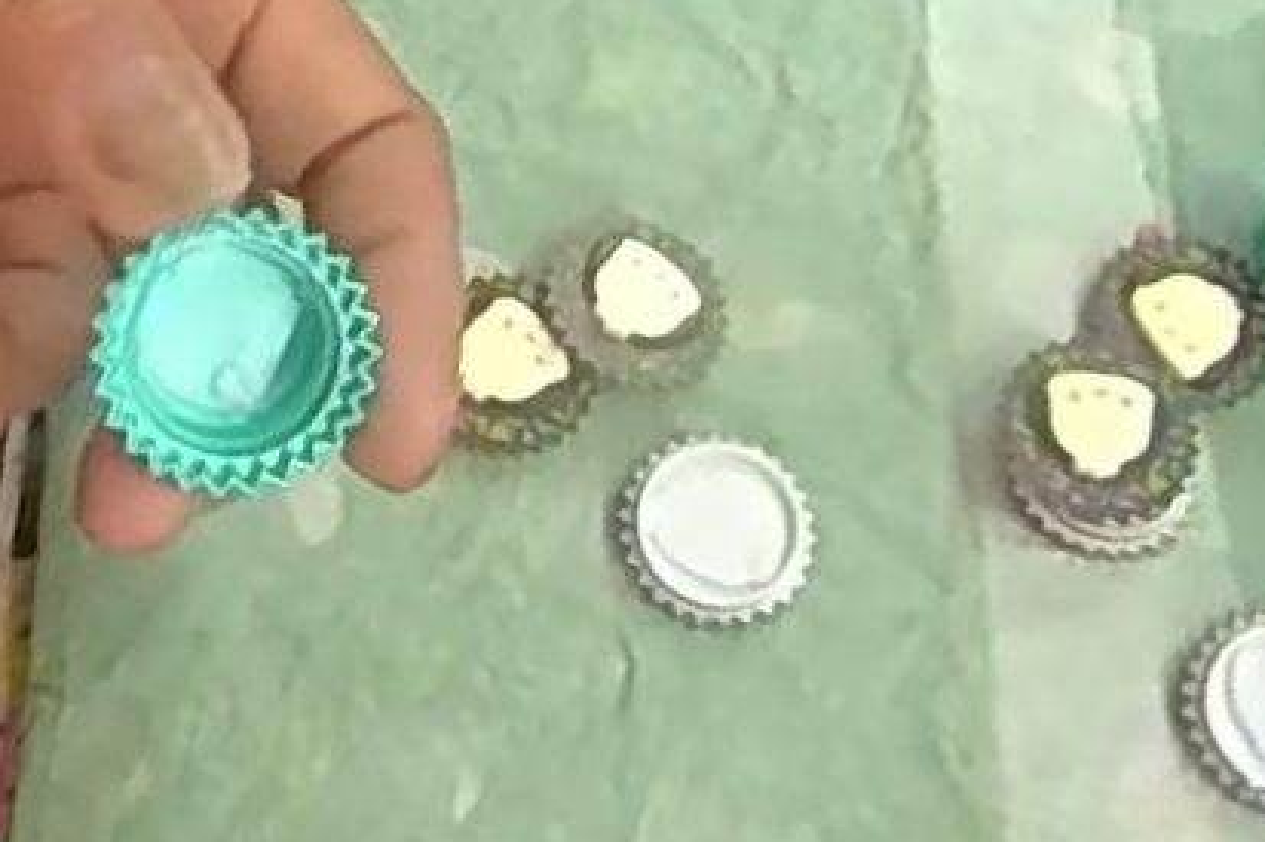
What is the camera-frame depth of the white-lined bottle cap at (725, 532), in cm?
30.3
